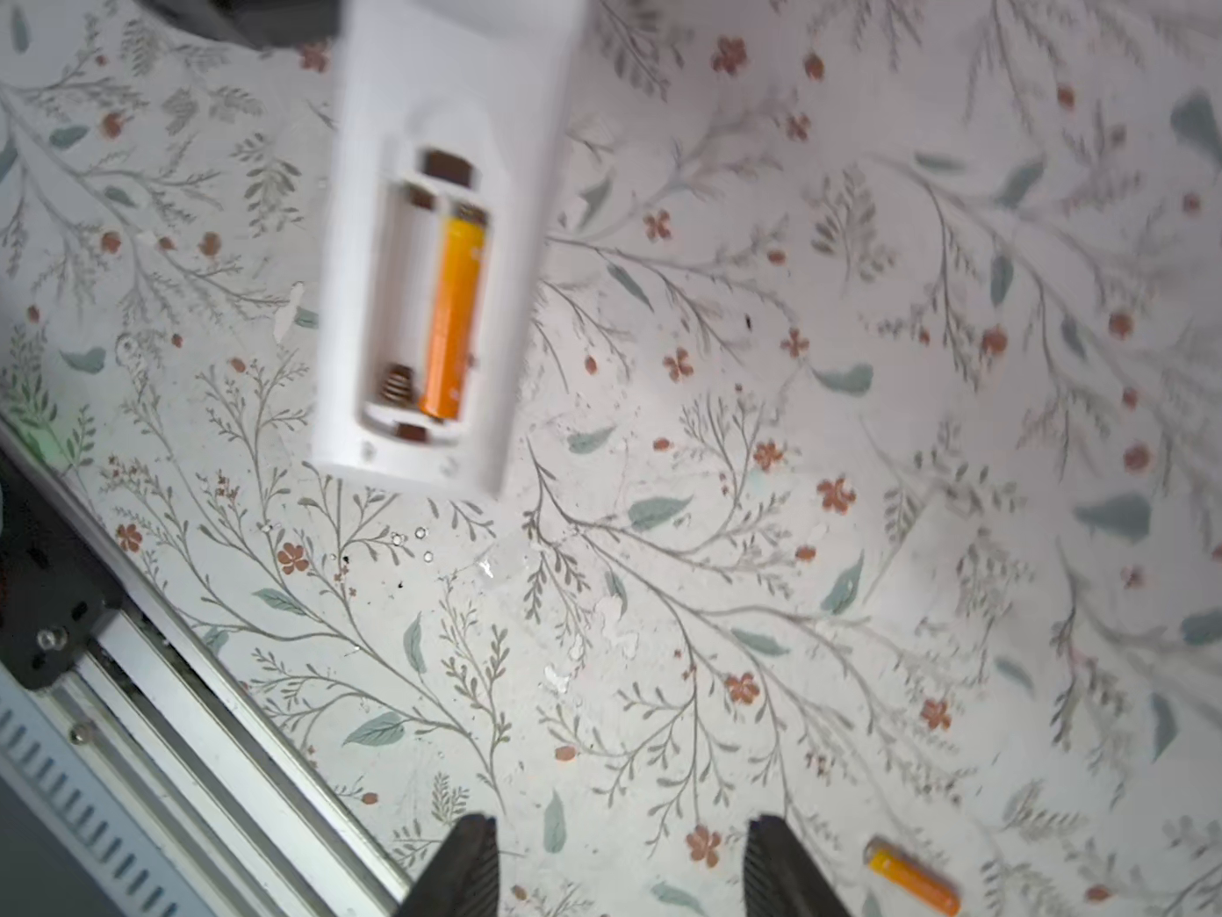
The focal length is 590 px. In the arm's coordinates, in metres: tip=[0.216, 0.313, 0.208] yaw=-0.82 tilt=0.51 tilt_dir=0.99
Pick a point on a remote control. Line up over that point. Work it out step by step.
Remote control: pixel (370, 273)
Going straight down, the gripper lands at: (667, 634)
Offset right in the image ~ -0.059 m
Offset up in the image ~ 0.101 m
Image right, in the arm's axes = (cos(yaw), sin(yaw)) = (cos(-0.82), sin(-0.82)) = (0.682, -0.731)
Image up, in the arm's axes = (-sin(yaw), cos(yaw)) = (0.731, 0.682)
Move = offset right * image right + offset up * image up = -0.059 * (0.682, -0.731) + 0.101 * (0.731, 0.682) = (0.034, 0.112) m
Target = tip + move = (0.216, 0.313) + (0.034, 0.112) = (0.250, 0.425) m
Distance to move = sqrt(0.034**2 + 0.112**2) = 0.117 m
Lined up before moving (within 0.02 m)? 0.117 >= 0.02, so no
